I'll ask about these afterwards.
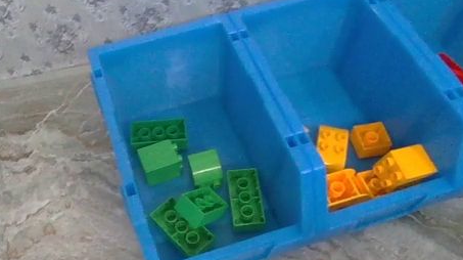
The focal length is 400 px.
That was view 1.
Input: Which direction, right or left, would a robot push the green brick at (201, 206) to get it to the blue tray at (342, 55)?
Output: Right.
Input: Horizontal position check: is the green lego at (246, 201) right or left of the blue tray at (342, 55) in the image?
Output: Left.
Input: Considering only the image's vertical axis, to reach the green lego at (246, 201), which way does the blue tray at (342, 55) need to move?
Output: Down.
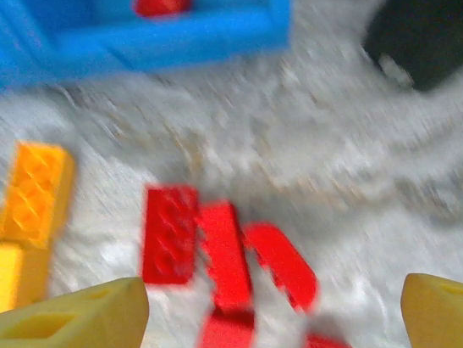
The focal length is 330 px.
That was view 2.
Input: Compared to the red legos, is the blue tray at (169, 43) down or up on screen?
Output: Up.
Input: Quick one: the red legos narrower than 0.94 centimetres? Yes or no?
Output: No.
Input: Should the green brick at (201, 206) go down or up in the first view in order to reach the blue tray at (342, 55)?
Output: Up.
